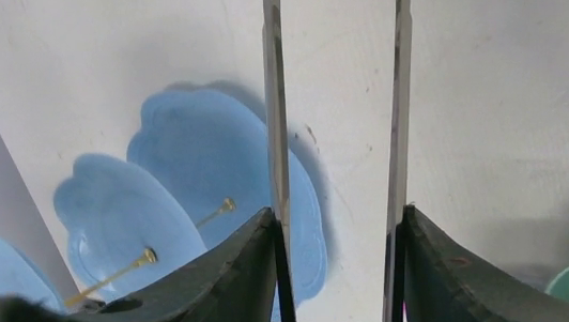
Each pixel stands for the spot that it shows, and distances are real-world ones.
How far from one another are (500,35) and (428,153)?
0.099 meters

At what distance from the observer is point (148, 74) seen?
19.73 inches

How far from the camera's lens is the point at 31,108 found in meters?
0.695

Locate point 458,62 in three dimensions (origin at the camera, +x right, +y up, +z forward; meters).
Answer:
(0.116, 0.066, 0.294)

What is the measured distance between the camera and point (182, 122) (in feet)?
1.560

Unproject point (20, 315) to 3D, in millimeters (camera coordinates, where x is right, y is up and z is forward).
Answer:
(-19, -11, 36)

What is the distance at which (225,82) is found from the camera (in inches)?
17.18

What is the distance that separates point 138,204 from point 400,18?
26.1cm

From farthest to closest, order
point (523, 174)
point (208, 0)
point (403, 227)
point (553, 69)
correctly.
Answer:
point (208, 0)
point (523, 174)
point (553, 69)
point (403, 227)

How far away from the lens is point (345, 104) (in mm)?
363

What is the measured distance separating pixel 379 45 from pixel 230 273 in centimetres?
26.8

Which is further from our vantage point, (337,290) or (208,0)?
(337,290)

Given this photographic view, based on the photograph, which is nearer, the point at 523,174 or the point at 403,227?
the point at 403,227

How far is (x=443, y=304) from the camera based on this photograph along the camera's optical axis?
0.265 ft

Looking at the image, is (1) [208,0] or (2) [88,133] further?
(2) [88,133]

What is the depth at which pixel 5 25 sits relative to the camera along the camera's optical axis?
64.3 centimetres

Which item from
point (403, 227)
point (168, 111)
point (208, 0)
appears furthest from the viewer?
point (168, 111)

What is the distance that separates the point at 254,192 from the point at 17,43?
40.6cm

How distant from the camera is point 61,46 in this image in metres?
0.582

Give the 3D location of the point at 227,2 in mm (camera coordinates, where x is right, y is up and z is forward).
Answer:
(-47, 134, 398)

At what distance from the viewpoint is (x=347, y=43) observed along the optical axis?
0.341m

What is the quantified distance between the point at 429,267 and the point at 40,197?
826 mm

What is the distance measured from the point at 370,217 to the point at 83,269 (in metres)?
0.286
